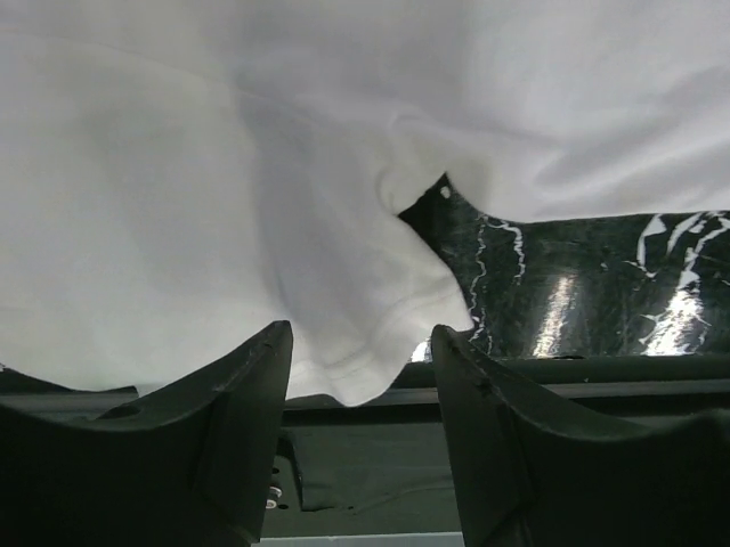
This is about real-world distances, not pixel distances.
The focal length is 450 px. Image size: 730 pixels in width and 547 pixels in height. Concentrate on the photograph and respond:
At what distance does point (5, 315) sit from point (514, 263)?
19.3 centimetres

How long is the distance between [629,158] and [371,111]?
0.264ft

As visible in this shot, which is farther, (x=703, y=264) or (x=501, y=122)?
(x=703, y=264)

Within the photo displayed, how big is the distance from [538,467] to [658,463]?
2.2 centimetres

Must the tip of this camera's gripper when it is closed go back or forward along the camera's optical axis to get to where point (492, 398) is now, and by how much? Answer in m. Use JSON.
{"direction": "back", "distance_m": 0.064}

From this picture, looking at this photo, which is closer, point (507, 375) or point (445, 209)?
point (507, 375)

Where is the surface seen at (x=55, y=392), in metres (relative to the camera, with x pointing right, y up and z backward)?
(-0.143, -0.053, -0.202)

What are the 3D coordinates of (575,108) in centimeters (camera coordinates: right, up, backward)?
(5.9, 4.8, -12.5)

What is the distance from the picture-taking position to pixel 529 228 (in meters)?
0.15

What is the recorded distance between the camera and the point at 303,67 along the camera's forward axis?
0.385ft

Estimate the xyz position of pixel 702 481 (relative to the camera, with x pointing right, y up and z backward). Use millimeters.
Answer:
(28, -17, -37)

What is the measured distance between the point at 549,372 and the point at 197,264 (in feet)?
0.51

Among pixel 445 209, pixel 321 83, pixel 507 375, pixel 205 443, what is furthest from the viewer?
pixel 445 209

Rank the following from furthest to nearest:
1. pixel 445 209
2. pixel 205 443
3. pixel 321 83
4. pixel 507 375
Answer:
pixel 445 209
pixel 321 83
pixel 507 375
pixel 205 443

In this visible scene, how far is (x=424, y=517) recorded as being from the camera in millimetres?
278

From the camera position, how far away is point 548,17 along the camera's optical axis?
4.37 inches

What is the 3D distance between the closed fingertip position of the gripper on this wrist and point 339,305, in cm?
2.2

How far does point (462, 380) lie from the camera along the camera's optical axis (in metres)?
0.11

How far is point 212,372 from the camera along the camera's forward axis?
9.7 cm

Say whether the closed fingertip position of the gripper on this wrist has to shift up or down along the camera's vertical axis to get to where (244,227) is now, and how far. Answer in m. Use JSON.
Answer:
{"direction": "up", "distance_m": 0.036}

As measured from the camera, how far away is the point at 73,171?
133mm

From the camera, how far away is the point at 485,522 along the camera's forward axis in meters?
0.09

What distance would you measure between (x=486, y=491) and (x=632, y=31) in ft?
0.39

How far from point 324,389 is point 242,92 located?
0.12 meters

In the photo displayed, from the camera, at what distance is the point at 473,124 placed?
128 millimetres

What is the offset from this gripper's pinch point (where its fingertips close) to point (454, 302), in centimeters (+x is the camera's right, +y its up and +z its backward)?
(3.5, 1.0, -1.7)

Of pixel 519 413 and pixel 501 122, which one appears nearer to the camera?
pixel 519 413
